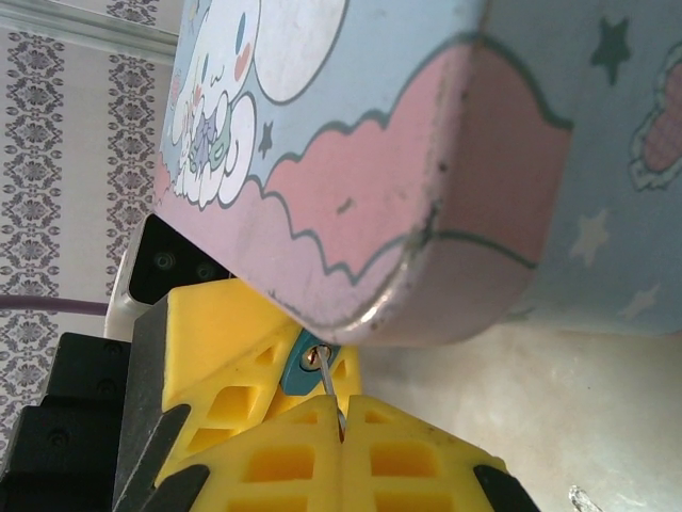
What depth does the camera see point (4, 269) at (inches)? ~23.3 inches.
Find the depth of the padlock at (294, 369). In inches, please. ~4.0 inches.
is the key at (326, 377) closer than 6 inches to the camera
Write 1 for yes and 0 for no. 1
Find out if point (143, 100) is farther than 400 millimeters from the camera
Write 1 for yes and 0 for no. 1
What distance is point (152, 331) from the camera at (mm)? ~115 millimeters.
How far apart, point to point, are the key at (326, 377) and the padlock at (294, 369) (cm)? ~0.9 centimeters.
